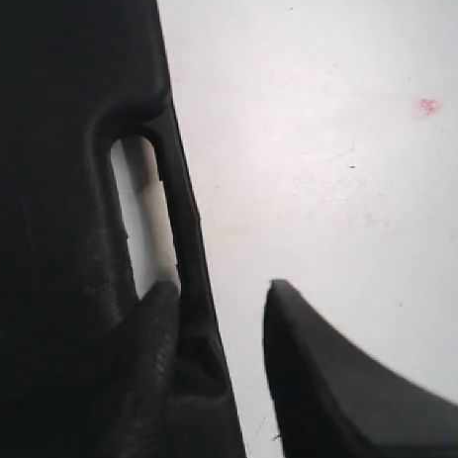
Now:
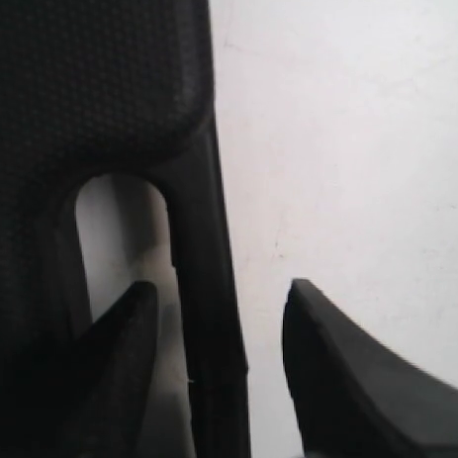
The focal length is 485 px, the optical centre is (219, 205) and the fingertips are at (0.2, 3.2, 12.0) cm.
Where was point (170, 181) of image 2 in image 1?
[158, 131]
